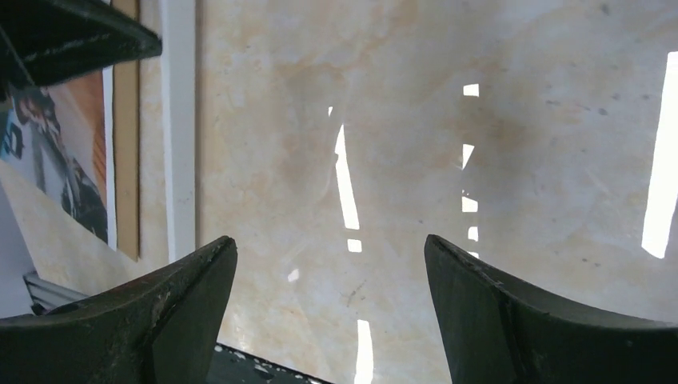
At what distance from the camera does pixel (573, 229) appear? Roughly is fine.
Approximately 17 cm.

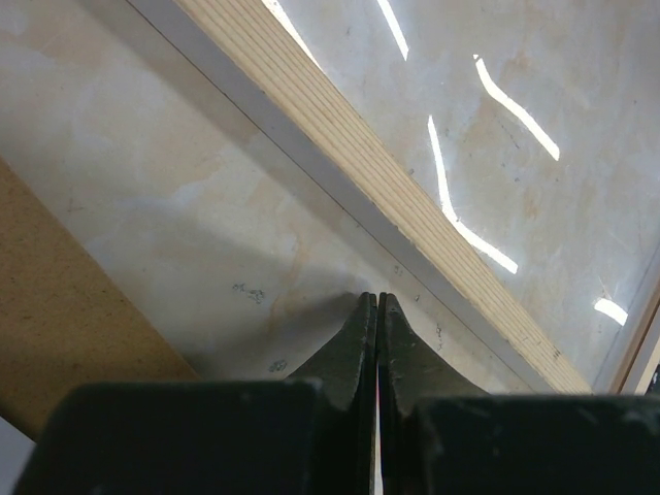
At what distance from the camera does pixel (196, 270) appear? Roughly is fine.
Approximately 12 cm.

